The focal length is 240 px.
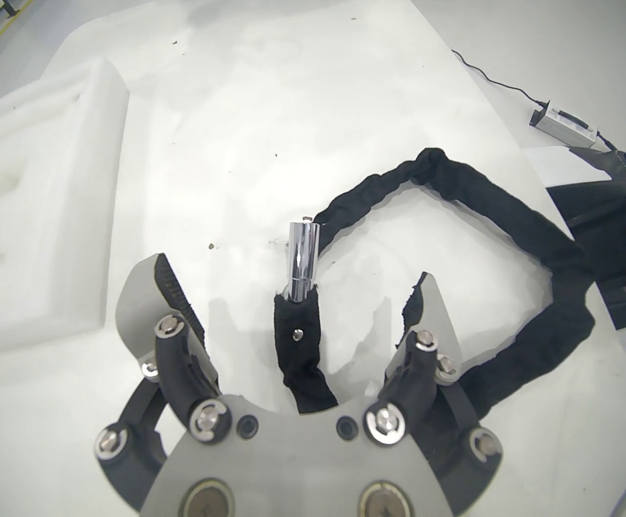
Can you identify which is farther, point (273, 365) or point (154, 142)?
point (154, 142)

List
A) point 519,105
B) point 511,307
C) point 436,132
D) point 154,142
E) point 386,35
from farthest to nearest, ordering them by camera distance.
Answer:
point 519,105
point 386,35
point 154,142
point 436,132
point 511,307

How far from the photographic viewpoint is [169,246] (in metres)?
0.190

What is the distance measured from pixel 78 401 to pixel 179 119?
0.272m

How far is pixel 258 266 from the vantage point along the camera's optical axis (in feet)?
0.582

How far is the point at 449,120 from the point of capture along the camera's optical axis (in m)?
0.222

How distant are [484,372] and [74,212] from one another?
0.298 meters

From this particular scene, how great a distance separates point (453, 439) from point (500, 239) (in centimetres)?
16.7

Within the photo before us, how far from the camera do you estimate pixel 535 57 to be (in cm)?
117.6

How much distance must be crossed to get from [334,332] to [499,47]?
203.2 centimetres

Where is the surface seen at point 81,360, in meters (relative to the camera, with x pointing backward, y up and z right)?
(-0.161, -0.071, -0.159)

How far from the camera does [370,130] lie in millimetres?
223

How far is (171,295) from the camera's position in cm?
9.5

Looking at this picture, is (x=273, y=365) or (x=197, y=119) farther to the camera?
(x=197, y=119)

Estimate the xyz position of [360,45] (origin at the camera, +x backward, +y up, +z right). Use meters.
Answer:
(-0.277, 0.272, 0.076)

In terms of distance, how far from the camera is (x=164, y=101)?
263mm

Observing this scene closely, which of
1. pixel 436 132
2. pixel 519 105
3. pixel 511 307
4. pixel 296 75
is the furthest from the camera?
pixel 519 105

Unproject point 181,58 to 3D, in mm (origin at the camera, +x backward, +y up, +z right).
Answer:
(-295, 272, -158)

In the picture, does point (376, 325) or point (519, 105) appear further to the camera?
point (519, 105)

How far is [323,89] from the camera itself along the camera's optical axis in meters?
0.249

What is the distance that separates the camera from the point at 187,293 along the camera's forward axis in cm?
17.3

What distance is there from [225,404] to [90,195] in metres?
0.220

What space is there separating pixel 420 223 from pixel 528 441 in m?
0.155
